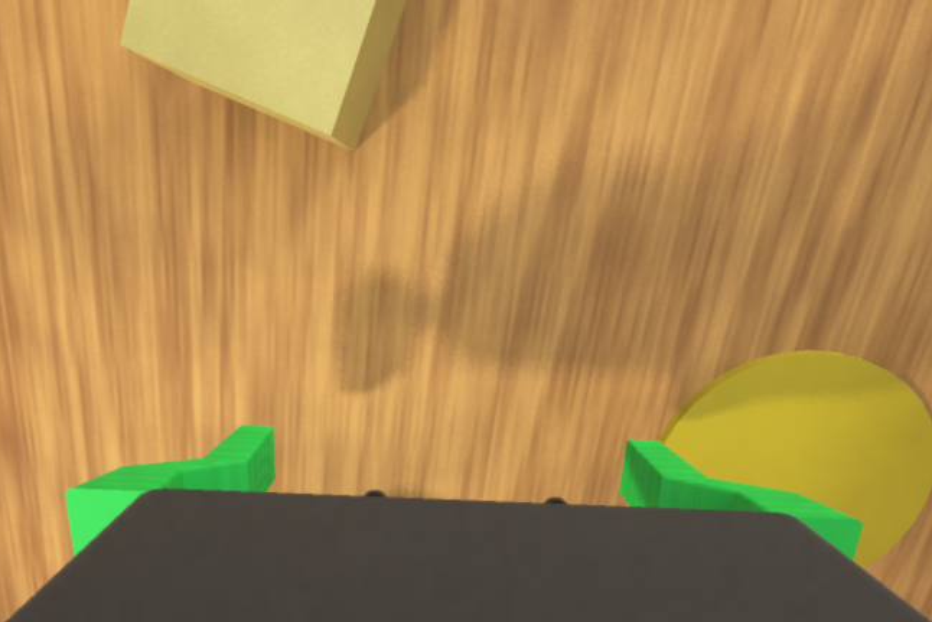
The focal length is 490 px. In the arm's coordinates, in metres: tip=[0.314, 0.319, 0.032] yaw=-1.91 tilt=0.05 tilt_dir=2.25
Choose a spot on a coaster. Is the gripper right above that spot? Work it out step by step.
Coaster: at (817, 437)
Going straight down, the gripper lands at: (445, 409)
Gap right in the image ~ 0.128 m
Gap up in the image ~ -0.003 m
Image right, in the arm's axes = (cos(yaw), sin(yaw)) = (cos(-1.91), sin(-1.91)) = (-0.333, -0.943)
Image up, in the arm's axes = (-sin(yaw), cos(yaw)) = (0.943, -0.333)
Move = gap right * image right + gap up * image up = 0.128 * (-0.333, -0.943) + (-0.003) * (0.943, -0.333) = (-0.045, -0.120) m
Goal = tip + move = (0.314, 0.319) + (-0.045, -0.120) = (0.269, 0.199) m
Distance to move = sqrt((-0.045)**2 + (-0.120)**2) = 0.128 m
Lined up (within 0.02 m)? 0.128 >= 0.02, so no
